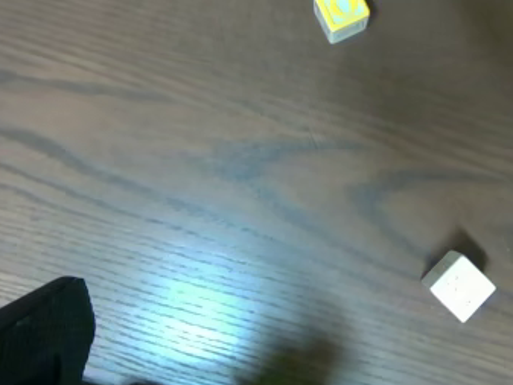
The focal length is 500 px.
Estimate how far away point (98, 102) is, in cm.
35.6
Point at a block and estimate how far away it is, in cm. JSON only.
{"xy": [455, 282], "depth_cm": 31.0}
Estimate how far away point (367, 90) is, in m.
0.357
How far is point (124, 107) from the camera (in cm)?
35.6
